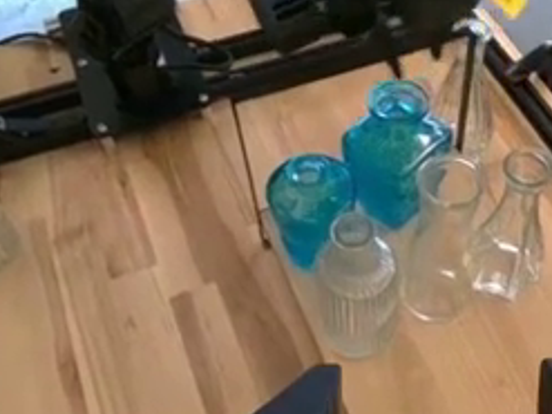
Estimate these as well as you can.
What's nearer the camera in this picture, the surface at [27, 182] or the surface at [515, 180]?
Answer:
The surface at [515, 180].
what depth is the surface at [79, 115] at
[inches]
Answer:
About 31.3 inches.
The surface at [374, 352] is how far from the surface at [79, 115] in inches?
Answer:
About 16.6 inches.
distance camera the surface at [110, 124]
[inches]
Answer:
About 30.6 inches.
